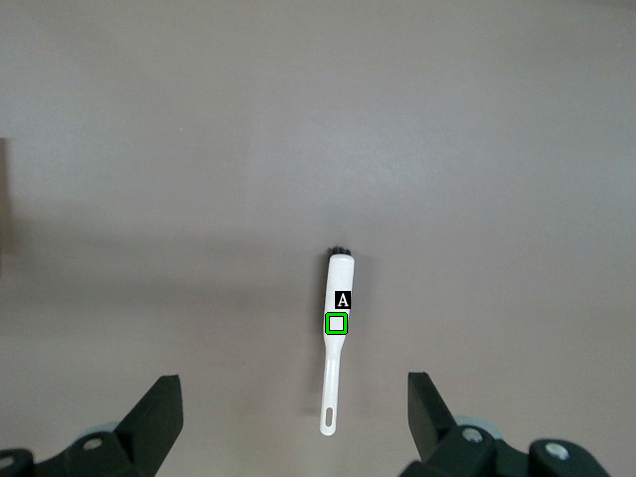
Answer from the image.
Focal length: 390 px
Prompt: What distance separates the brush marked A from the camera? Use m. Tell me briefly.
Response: Looks like 0.595 m.

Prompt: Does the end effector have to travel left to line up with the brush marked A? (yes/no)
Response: No

